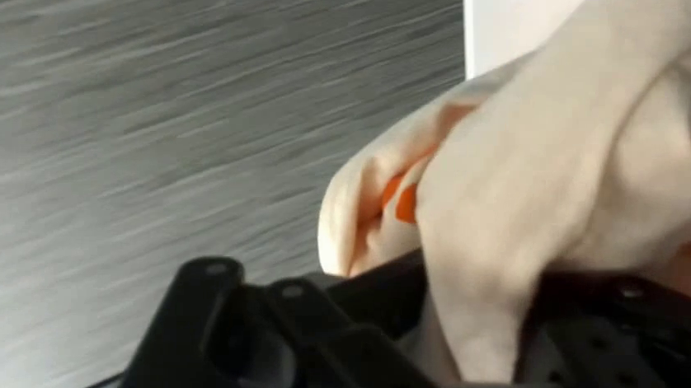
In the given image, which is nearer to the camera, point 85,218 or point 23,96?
point 23,96

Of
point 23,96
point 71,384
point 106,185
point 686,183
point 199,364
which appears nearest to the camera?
point 199,364

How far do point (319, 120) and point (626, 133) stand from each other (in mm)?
686

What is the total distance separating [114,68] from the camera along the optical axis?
612 millimetres

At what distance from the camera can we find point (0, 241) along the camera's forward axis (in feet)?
2.232

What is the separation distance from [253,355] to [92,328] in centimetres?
80.5

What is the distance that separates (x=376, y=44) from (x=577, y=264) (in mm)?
674

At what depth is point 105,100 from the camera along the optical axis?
62.9cm

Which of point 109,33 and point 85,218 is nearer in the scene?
point 109,33

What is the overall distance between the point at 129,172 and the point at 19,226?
13.4cm

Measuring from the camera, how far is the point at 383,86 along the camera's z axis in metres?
0.810

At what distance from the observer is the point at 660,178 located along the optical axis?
11.7 cm

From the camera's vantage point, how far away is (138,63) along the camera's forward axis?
62.3cm

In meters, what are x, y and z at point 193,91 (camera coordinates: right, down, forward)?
(-0.172, -0.116, 0.677)

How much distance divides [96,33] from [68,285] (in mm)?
347

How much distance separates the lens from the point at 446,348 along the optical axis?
0.128 metres

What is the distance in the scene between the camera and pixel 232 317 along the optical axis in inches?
4.45

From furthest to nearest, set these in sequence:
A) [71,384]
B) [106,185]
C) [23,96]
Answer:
1. [71,384]
2. [106,185]
3. [23,96]

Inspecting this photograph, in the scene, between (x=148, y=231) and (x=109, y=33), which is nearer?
(x=109, y=33)

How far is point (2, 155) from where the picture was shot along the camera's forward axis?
24.21 inches

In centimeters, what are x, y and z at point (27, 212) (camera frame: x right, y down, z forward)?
(-35.4, 2.0, 67.1)

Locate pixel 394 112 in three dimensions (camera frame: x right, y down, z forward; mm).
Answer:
(69, -116, 850)

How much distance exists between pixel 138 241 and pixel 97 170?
0.130 m
